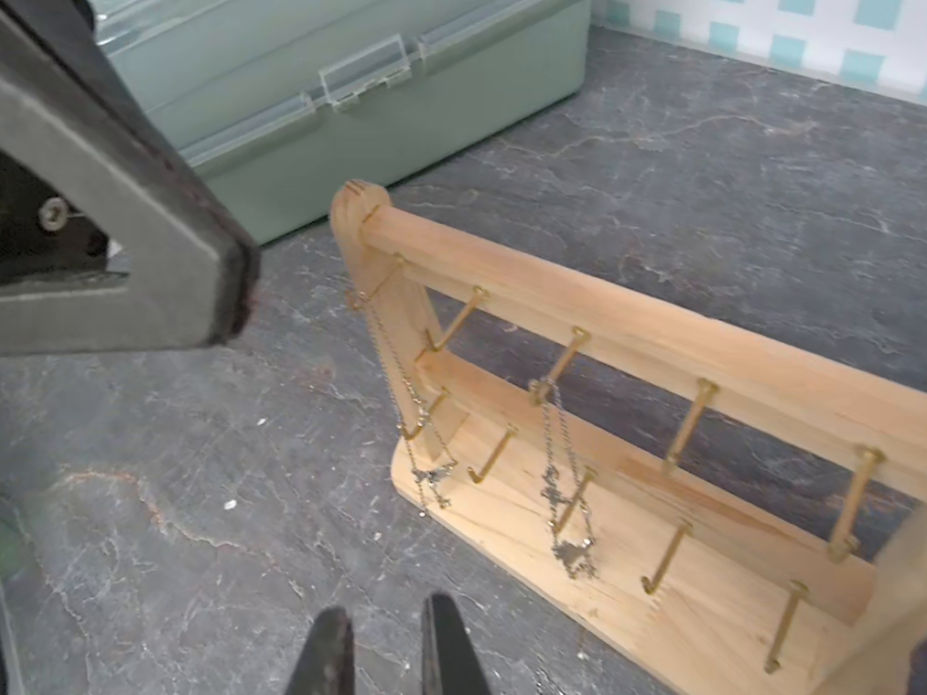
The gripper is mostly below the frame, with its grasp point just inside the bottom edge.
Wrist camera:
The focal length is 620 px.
Question: From where this photo was taken, how far away is the light-wood jewelry display stand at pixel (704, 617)?
[A] 13.8 centimetres
[B] 28.6 centimetres
Answer: [B]

Question: Horizontally speaking, is the light-wood jewelry display stand right of the tool tip?
[A] Yes
[B] No
Answer: [A]

